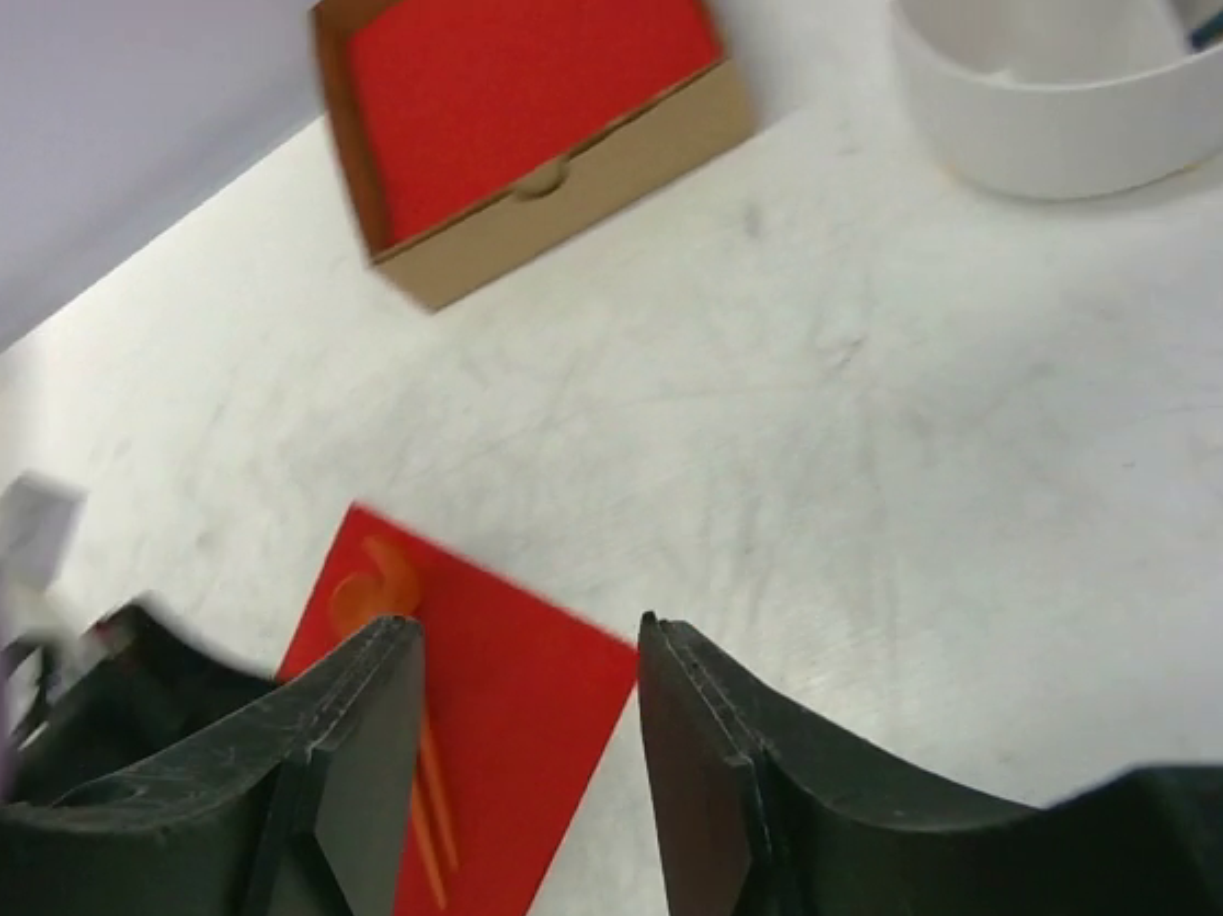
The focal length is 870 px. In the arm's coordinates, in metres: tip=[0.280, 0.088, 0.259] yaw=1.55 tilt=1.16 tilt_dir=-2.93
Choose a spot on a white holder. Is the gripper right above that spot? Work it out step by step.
White holder: at (1044, 93)
Spot straight below the gripper: (807, 683)
Offset right in the picture ≈ 0.110 m
Offset up in the picture ≈ 0.191 m
Picture right, in the arm's axes = (cos(yaw), sin(yaw)) = (cos(1.55), sin(1.55)) = (0.021, 1.000)
Picture up, in the arm's axes = (-sin(yaw), cos(yaw)) = (-1.000, 0.021)
Move = offset right × picture right + offset up × picture up = 0.110 × (0.021, 1.000) + 0.191 × (-1.000, 0.021) = (-0.189, 0.114) m
New position = tip + move = (0.280, 0.088) + (-0.189, 0.114) = (0.091, 0.202) m
Length of the move = √((-0.189)² + 0.114²) = 0.221 m
Lined up (within 0.02 m)? 0.221 ≥ 0.02, so no
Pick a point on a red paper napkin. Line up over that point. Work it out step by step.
Red paper napkin: at (527, 682)
Spot straight below the gripper: (807, 683)
Offset right in the picture ≈ -0.135 m
Offset up in the picture ≈ 0.004 m
Picture right, in the arm's axes = (cos(yaw), sin(yaw)) = (cos(1.55), sin(1.55)) = (0.021, 1.000)
Picture up, in the arm's axes = (-sin(yaw), cos(yaw)) = (-1.000, 0.021)
Move = offset right × picture right + offset up × picture up = -0.135 × (0.021, 1.000) + 0.004 × (-1.000, 0.021) = (-0.007, -0.135) m
New position = tip + move = (0.280, 0.088) + (-0.007, -0.135) = (0.273, -0.047) m
Length of the move = √((-0.007)² + (-0.135)²) = 0.135 m
Lined up to begin with (within 0.02 m)? 0.135 ≥ 0.02, so no
